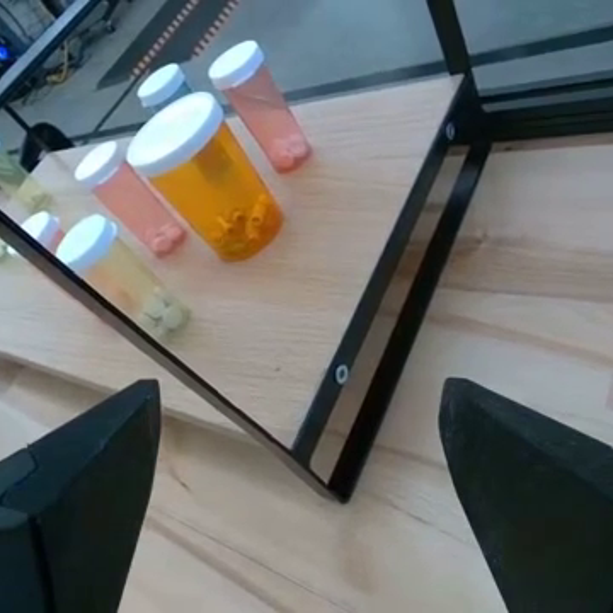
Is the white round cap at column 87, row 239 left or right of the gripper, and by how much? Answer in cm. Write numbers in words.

seven centimetres left

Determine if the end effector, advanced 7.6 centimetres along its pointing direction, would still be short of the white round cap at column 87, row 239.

yes

